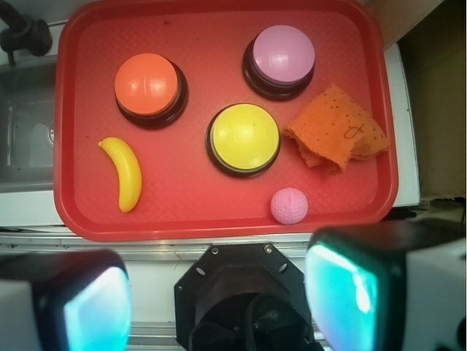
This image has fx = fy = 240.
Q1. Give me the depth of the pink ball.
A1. 264 mm

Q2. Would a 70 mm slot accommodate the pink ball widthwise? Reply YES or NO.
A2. YES

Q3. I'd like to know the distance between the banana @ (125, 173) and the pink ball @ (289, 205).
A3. 183 mm

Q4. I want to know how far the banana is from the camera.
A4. 263 mm

